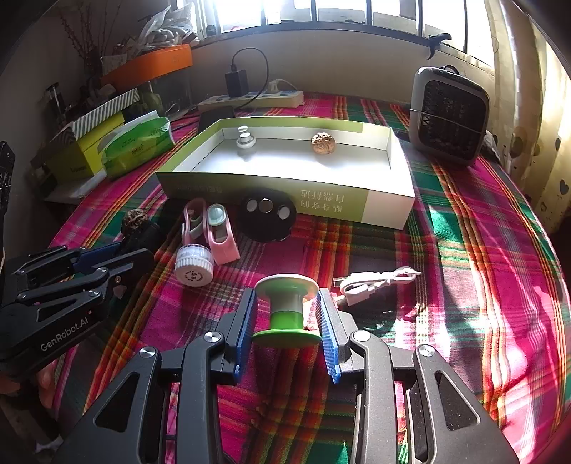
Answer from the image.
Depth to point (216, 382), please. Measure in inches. 2.5
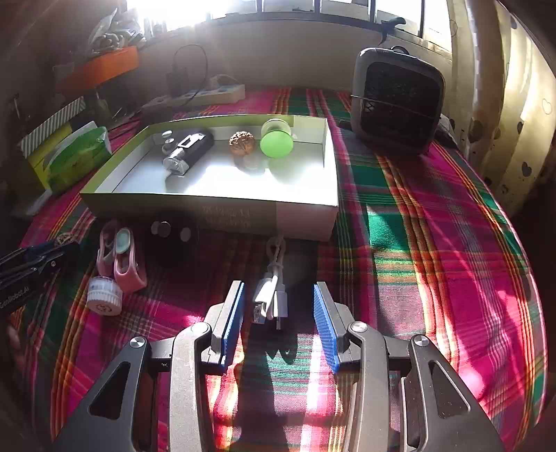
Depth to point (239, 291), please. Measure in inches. 4.1
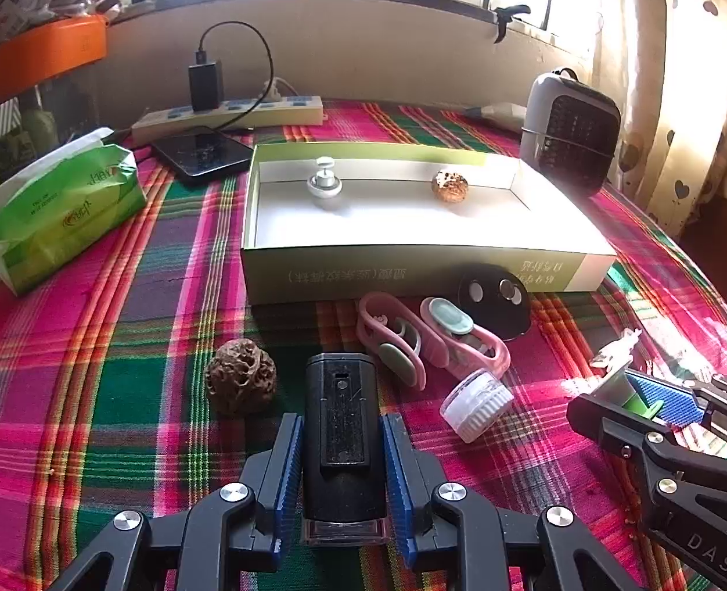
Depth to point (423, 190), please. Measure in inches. 11.3
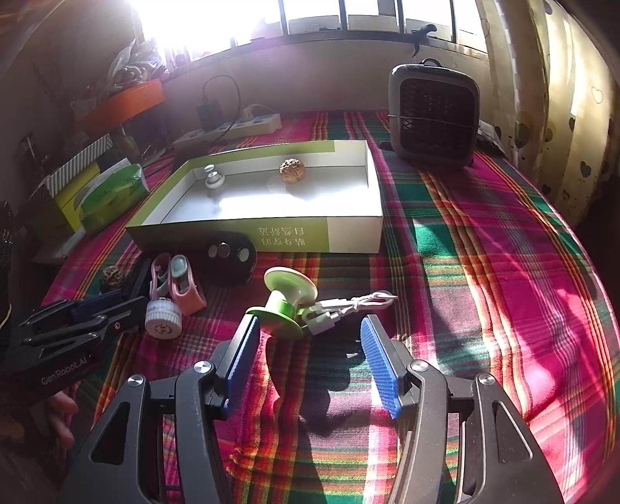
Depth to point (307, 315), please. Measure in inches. 5.3
